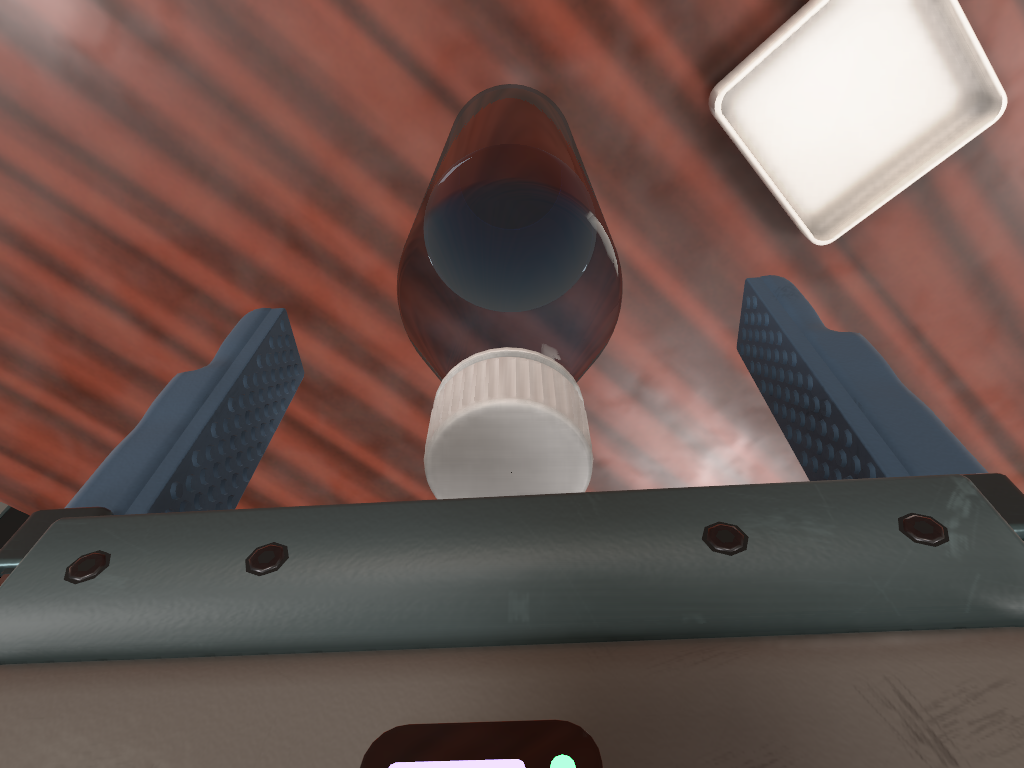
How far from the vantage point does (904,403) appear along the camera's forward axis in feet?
0.355

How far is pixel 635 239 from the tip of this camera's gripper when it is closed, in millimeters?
237

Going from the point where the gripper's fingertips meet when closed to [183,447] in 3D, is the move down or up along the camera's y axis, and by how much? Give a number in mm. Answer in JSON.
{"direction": "down", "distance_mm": 25}

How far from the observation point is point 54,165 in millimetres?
357

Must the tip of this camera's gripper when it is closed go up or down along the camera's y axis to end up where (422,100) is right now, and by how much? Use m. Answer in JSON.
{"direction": "up", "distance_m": 0.133}

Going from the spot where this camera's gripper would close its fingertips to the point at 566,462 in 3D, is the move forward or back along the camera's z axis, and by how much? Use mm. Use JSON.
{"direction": "back", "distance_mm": 42}

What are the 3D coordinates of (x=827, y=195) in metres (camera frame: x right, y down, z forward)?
(0.175, -0.104, 0.361)

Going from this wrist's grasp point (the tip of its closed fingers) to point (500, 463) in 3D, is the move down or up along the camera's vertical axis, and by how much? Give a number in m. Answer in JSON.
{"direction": "down", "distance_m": 0.029}

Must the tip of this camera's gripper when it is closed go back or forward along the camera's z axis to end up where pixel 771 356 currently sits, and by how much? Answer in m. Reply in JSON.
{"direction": "back", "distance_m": 0.025}

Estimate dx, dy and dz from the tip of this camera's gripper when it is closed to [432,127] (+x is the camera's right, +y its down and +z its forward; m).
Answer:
(-0.043, -0.122, 0.182)

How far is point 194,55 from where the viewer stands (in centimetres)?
32.8

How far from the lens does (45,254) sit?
385 millimetres

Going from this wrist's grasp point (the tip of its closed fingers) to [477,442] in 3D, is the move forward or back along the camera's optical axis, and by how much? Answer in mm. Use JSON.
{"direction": "back", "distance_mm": 45}

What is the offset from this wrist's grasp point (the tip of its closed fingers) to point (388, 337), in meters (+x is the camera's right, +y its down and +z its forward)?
(-0.079, -0.016, 0.251)

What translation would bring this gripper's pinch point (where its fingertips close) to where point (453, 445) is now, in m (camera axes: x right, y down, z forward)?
(-0.011, 0.025, -0.044)

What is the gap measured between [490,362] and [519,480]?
23 millimetres

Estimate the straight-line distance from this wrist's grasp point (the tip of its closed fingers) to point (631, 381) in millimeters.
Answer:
279

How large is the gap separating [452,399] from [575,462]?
0.026 metres

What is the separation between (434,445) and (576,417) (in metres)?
0.026

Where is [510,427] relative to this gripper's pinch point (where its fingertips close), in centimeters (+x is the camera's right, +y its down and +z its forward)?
(-0.1, 2.2, -4.7)
